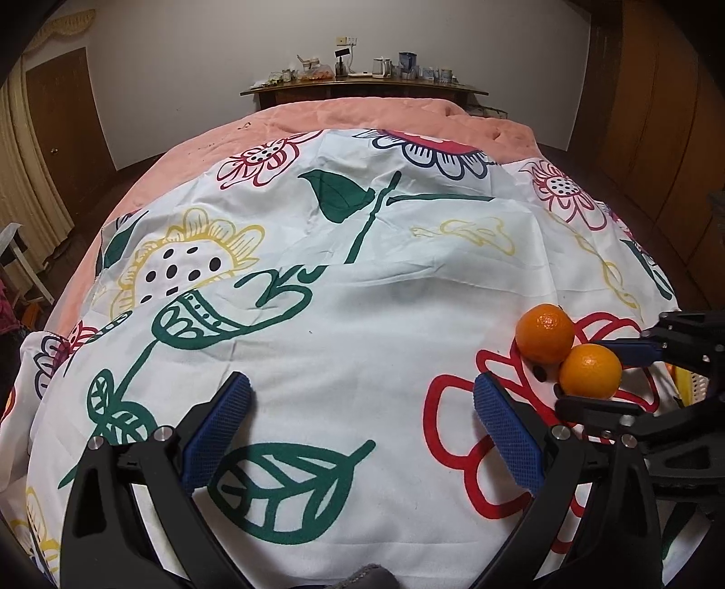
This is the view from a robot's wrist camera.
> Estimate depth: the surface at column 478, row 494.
9.4 cm
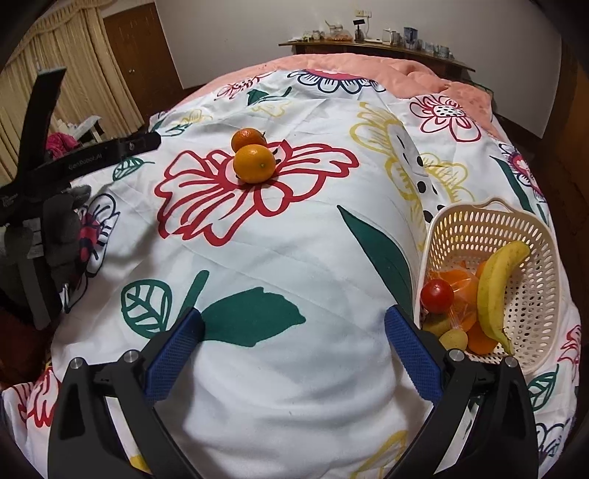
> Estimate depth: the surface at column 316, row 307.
10.4 cm
